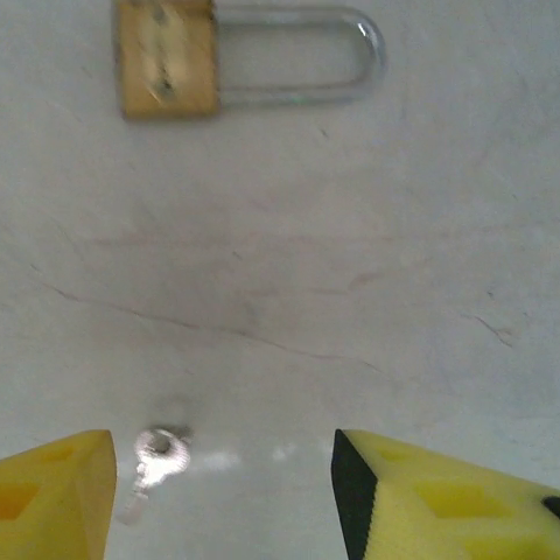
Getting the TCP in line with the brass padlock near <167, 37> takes 1.4 cm left and 7.7 cm up.
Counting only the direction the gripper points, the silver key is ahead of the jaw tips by 3.6 cm.
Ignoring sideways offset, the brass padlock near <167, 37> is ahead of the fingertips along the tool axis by 6.2 cm.
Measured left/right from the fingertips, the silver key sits 1.9 cm left.
